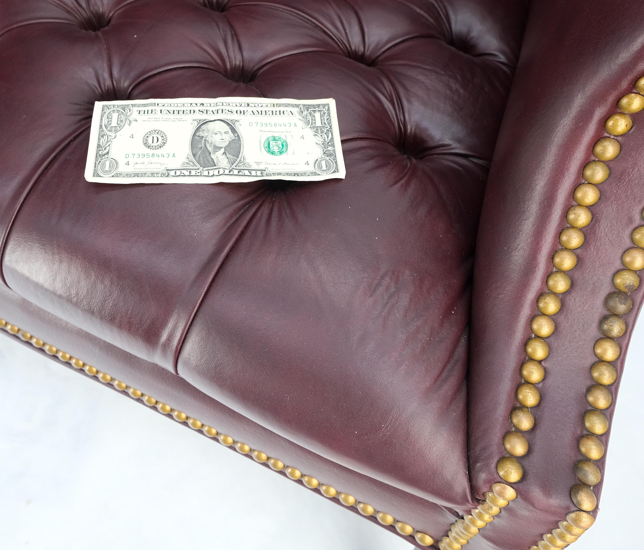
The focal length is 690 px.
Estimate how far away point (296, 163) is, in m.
0.431
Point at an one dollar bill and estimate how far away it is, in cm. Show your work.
Pixel: (214, 140)
Opposite edges: (91, 141), (338, 138)
Size in pixels = √((338 - 91)² + (141 - 138)²) = 247 px
Real size ≈ 15.5 cm
Distance = focal length · real size / size in pixels = 690 · 15.5 / 247 = 43.3 cm
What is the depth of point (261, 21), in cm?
48.8
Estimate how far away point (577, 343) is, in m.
0.360
